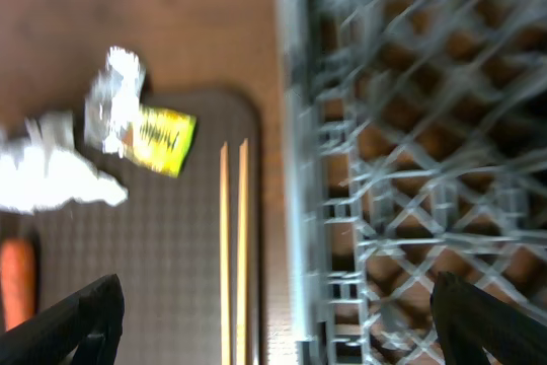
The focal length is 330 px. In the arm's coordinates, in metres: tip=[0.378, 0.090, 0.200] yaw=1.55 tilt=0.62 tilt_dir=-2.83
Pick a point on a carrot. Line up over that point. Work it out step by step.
Carrot: at (16, 254)
Going straight down, the gripper lands at: (332, 255)
Gap right in the image ≈ -0.324 m
Gap up in the image ≈ -0.007 m
Image right, in the arm's axes = (cos(yaw), sin(yaw)) = (cos(1.55), sin(1.55)) = (0.021, 1.000)
Image up, in the arm's axes = (-sin(yaw), cos(yaw)) = (-1.000, 0.021)
Move = gap right × image right + gap up × image up = -0.324 × (0.021, 1.000) + (-0.007) × (-1.000, 0.021) = (0.000, -0.324) m
Goal = tip + move = (0.378, 0.090) + (0.000, -0.324) = (0.378, -0.234) m
Length of the move = √(0.000² + (-0.324)²) = 0.324 m
Lined up before moving (within 0.02 m)? 0.324 ≥ 0.02, so no
